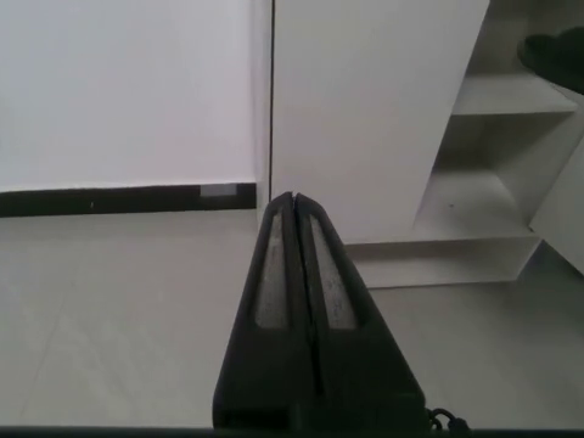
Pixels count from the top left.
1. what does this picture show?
it shows a black gripper over a light floor, facing a white wall and a white cabinet with shelves that look mostly empty apart from a dark object near the top right.
2. Of the floor @ [93, 316] and the spot at pixel [142, 215], which has the smaller depth?
the floor @ [93, 316]
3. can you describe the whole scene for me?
a dark gripper with grey pads points forward over a pale, smooth floor. behind it there's a white wall with a black strip along the bottom, and to the right a white cabinet with some of its shelves showing. a dark object sits on an upper shelf, partly cut off by the edge of the photo.
